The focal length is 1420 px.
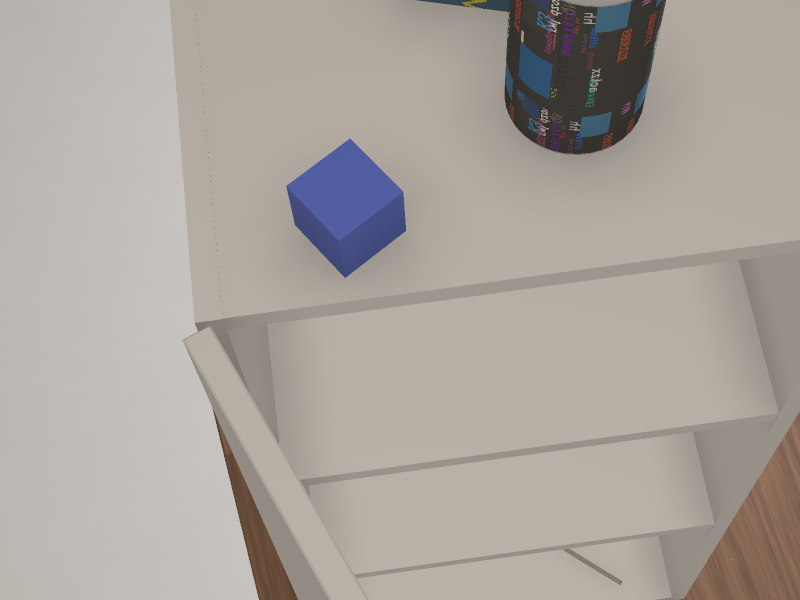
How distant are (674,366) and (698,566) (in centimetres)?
37.8

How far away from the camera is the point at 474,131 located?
26.48 inches

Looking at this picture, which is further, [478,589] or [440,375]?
[478,589]

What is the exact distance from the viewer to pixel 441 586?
1.308 metres

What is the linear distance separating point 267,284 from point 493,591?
730 millimetres

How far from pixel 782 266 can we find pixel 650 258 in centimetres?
20.1

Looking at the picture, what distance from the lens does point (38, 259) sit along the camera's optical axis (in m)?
2.167

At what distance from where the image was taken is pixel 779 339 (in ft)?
2.749

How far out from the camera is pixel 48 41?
2.337m

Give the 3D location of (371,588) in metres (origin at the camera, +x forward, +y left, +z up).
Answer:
(1.309, 0.026, -0.266)

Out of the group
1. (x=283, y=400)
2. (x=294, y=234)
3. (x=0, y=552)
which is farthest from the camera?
(x=0, y=552)

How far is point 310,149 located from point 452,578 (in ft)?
2.373

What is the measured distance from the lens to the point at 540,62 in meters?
0.605

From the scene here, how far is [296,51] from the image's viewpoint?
2.282ft

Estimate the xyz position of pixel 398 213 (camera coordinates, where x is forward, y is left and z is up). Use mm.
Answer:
(632, 1, 38)

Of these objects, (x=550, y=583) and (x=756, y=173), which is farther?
(x=550, y=583)

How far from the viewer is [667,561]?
1.292 metres
